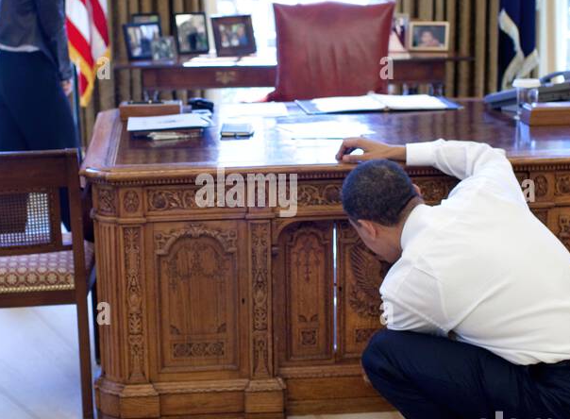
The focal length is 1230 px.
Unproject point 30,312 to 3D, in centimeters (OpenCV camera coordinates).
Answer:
(-103, 42, 495)

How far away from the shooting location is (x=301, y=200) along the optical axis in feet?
12.1

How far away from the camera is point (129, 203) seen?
3.60 metres

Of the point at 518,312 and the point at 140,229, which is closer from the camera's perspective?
the point at 518,312

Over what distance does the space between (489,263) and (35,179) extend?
146 cm

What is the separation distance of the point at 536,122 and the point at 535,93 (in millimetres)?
262

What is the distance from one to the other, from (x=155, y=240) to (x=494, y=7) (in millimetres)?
3949

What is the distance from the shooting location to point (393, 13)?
21.2 ft

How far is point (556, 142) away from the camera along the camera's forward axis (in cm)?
394

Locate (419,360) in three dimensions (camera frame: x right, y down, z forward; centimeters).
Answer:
(33, 37, 305)

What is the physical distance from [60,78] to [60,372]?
148cm

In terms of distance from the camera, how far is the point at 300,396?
3.88m

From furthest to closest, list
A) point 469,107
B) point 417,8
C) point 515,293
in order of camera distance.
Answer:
point 417,8 → point 469,107 → point 515,293

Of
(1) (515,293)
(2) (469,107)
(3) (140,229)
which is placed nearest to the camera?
(1) (515,293)

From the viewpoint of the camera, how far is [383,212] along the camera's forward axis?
300 centimetres

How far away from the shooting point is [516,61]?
6.96 m

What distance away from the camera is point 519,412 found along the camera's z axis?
2957 mm

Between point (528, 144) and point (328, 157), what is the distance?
2.15 ft

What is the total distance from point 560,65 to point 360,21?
7.27ft

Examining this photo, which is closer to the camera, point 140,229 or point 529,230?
point 529,230

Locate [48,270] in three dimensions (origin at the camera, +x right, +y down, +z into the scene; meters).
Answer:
(-0.73, 0.19, 3.77)

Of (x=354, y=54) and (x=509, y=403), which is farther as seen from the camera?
(x=354, y=54)

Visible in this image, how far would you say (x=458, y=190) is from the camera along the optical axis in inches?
122
